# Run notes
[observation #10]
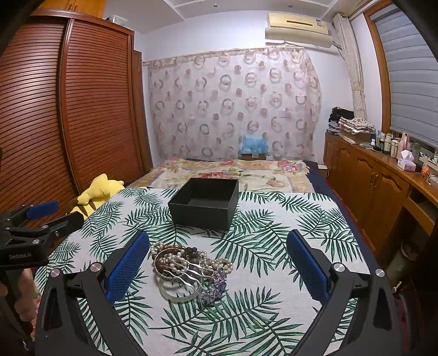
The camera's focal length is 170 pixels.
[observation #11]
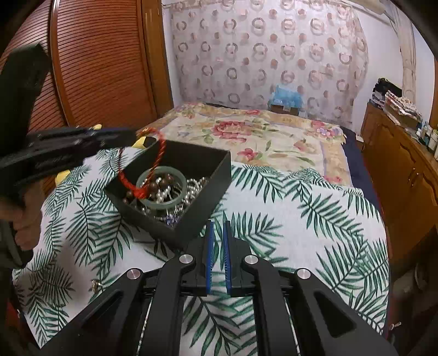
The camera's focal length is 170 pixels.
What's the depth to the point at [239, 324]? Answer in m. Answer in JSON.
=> {"estimate_m": 0.12}
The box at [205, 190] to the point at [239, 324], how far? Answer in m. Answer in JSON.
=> {"estimate_m": 0.14}
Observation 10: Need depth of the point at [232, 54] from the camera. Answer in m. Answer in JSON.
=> {"estimate_m": 1.66}
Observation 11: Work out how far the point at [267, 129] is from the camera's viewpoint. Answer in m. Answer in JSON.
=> {"estimate_m": 1.01}
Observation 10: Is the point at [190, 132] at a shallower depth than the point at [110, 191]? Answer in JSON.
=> {"estimate": false}
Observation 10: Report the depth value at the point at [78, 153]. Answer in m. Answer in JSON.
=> {"estimate_m": 0.75}
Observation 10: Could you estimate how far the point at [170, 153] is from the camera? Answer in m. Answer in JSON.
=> {"estimate_m": 2.39}
